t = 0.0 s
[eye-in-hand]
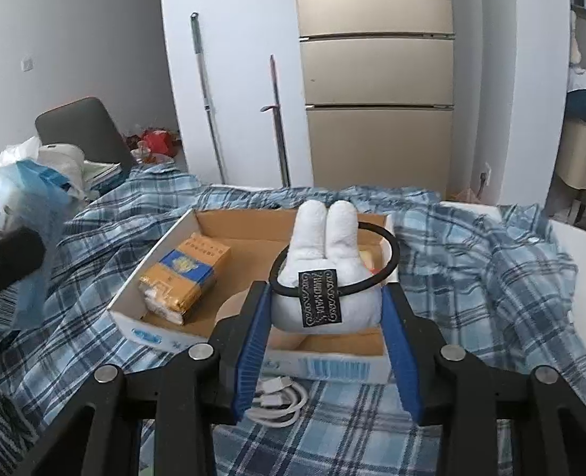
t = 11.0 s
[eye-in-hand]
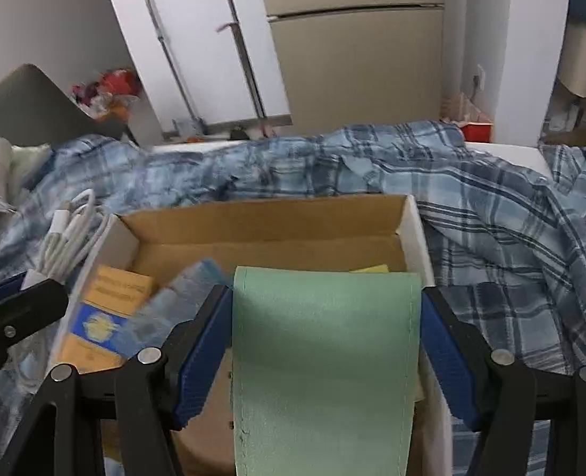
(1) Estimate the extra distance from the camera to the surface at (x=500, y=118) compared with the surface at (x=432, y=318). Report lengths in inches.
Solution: 36.0 inches
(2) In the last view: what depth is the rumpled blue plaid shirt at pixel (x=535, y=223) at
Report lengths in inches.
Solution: 7.3 inches
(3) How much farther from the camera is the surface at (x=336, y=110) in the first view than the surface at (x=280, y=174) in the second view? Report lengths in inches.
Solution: 31.2 inches
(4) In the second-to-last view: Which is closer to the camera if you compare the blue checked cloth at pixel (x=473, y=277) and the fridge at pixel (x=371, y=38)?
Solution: the blue checked cloth
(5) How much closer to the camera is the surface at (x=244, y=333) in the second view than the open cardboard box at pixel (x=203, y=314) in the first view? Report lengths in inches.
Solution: 7.3 inches
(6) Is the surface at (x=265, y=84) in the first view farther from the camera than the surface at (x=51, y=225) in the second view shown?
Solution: yes
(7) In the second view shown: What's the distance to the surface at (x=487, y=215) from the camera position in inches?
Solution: 8.5 inches
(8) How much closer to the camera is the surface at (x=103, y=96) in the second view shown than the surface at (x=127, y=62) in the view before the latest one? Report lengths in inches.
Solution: 17.4 inches
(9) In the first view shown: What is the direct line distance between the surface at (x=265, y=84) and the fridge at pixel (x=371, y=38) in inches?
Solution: 31.5 inches
